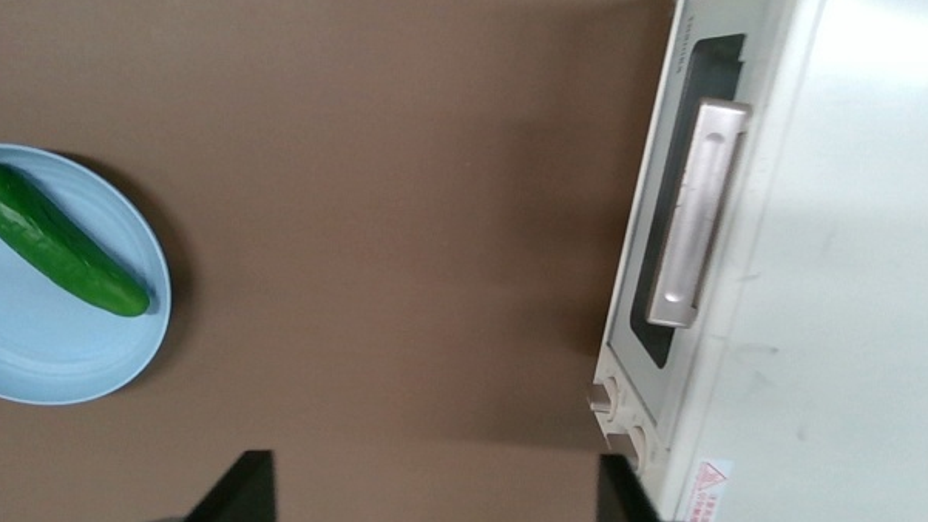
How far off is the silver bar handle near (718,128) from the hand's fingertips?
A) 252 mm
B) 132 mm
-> A
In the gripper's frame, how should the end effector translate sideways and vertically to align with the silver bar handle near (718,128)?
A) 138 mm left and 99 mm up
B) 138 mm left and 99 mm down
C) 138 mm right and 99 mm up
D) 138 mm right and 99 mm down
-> C
